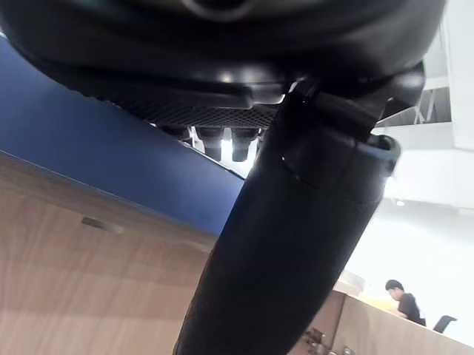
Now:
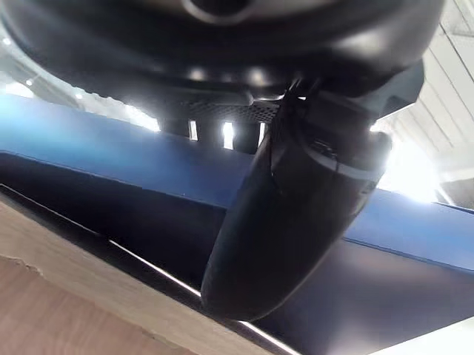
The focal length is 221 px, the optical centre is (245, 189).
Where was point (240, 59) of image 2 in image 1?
on the gripper
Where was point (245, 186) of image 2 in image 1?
on the gripper
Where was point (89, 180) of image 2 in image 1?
moved
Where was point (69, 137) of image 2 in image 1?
out of view
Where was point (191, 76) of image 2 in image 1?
moved
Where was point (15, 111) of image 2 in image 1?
out of view
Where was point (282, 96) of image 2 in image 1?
on the gripper
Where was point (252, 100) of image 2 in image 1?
on the gripper
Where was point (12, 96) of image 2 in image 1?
out of view
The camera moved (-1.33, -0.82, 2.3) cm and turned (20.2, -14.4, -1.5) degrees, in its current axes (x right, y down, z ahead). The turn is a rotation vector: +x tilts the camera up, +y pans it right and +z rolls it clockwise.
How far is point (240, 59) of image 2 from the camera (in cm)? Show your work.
Same point in image 1: it moves with the camera, so can't triangulate
Depth by eye ~ 4.7 cm
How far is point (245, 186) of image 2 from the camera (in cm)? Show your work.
Same point in image 1: it moves with the camera, so can't triangulate
Depth by eye ~ 6.1 cm
